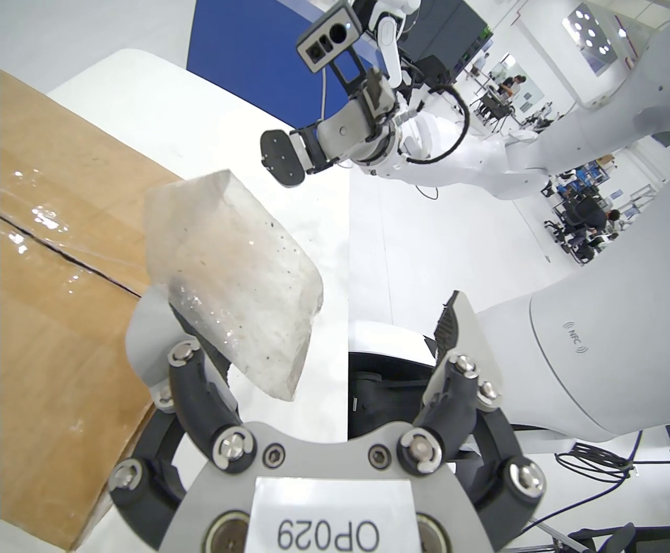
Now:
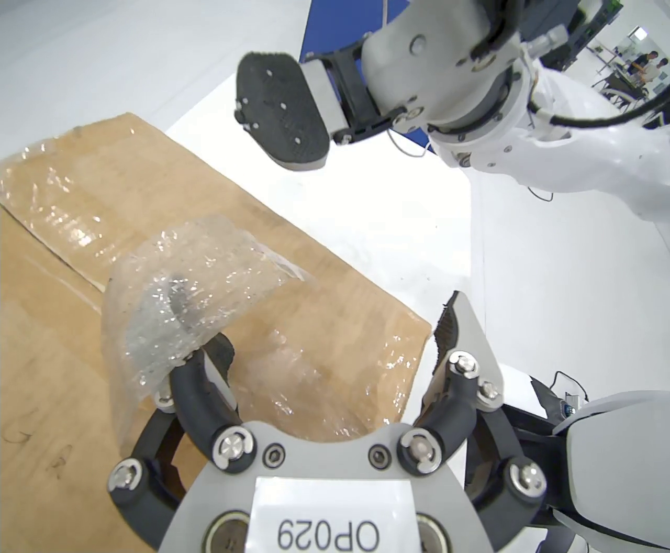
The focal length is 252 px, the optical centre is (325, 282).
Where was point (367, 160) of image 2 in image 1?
[251, 140]
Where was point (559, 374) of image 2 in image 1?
hidden
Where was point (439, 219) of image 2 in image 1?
[320, 193]
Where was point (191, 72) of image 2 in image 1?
[76, 63]
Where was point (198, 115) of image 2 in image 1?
[69, 88]
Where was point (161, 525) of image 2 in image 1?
on the gripper
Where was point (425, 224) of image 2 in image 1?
[307, 196]
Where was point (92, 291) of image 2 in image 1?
out of view
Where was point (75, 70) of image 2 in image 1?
out of view
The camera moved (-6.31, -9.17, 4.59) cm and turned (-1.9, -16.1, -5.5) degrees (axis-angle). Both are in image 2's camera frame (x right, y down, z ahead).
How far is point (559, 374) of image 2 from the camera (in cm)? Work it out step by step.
Same point in image 1: hidden, so can't triangulate
Depth ≈ 132.8 cm
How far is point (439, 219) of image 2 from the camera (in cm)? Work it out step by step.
Same point in image 1: (320, 193)
Lens distortion: small
Without the rotation = (320, 193) rotated by (1.9, 16.1, 5.5) degrees = (402, 183)
Shift in x = 402 - 439 = -37 px
Pixels from centre = 402 - 325 = 77 px
Depth = (focal length × move right - pixels from centre × move ahead) / shift = (252 × (-6.31) - 77 × 4.59) / (-37) = (-1590.12 - 353.43) / (-37) = -1943.55 / (-37) = 52.5 cm
